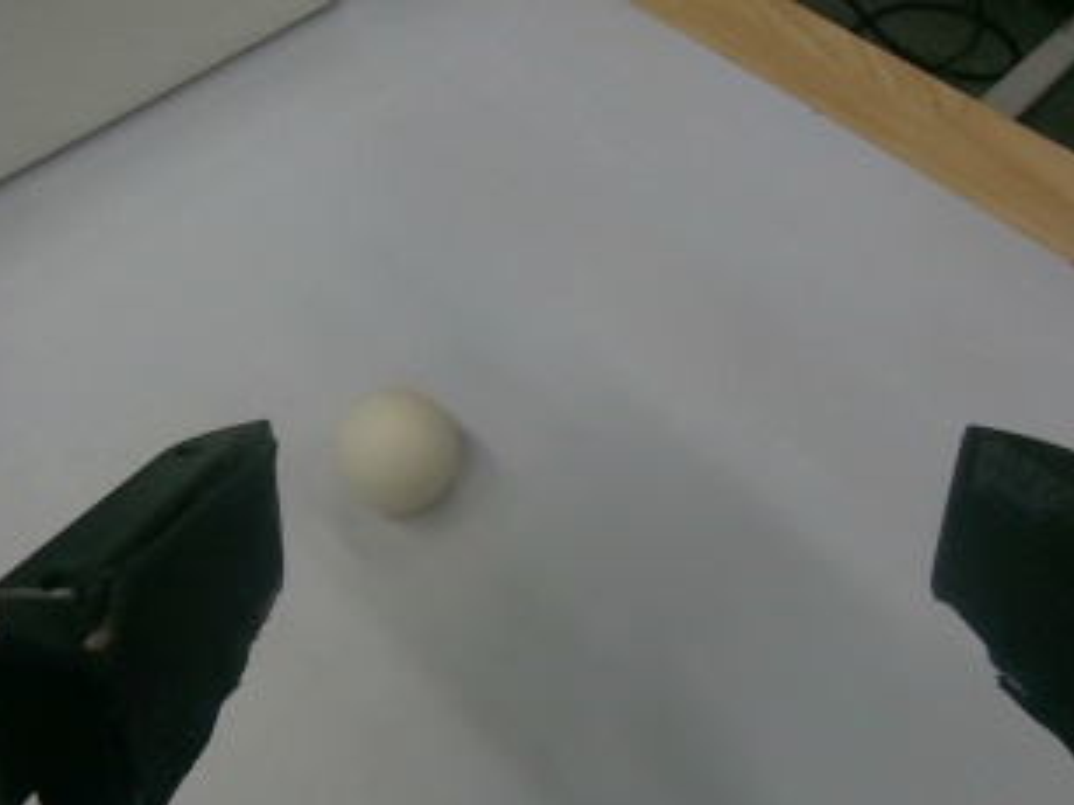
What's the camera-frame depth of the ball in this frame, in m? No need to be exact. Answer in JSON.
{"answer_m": 0.23}
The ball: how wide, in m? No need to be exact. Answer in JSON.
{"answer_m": 0.04}
